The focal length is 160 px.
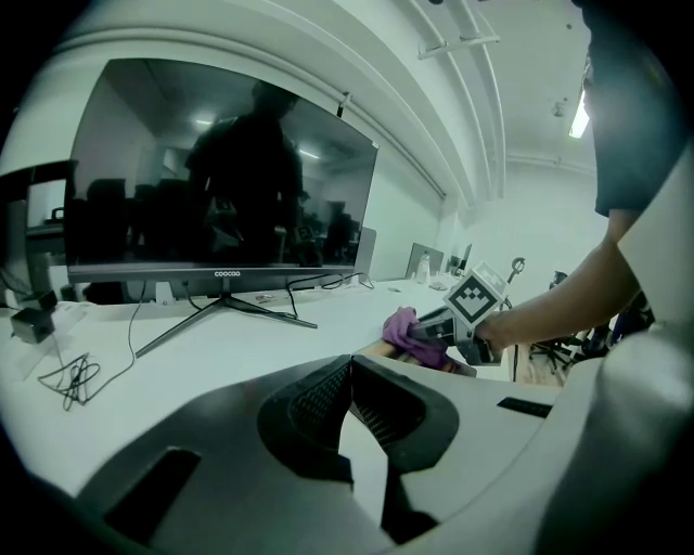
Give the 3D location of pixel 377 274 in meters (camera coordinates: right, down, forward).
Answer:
(0.234, -0.012, 1.295)

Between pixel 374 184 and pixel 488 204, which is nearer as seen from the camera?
pixel 374 184

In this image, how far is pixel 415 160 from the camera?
1.204 m

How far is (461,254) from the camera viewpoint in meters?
2.500

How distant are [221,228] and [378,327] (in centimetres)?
37.9

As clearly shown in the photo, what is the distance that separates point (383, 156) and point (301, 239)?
3.446 feet

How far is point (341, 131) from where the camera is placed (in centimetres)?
28.8

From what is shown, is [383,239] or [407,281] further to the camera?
[383,239]

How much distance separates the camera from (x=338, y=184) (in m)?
0.333

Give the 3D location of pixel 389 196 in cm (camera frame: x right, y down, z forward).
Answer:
(30.7, -59.6, 113.4)

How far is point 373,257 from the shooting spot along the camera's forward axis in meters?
1.196

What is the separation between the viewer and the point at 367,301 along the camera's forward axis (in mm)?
539

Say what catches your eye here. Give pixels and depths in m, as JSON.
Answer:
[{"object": "cloth", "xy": [398, 326], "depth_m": 0.317}]

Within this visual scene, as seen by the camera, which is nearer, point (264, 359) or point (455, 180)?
point (264, 359)

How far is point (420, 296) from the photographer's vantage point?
2.337 ft

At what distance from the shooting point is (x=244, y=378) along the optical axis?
6.97 inches

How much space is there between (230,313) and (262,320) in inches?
3.10

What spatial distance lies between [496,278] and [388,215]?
3.599ft
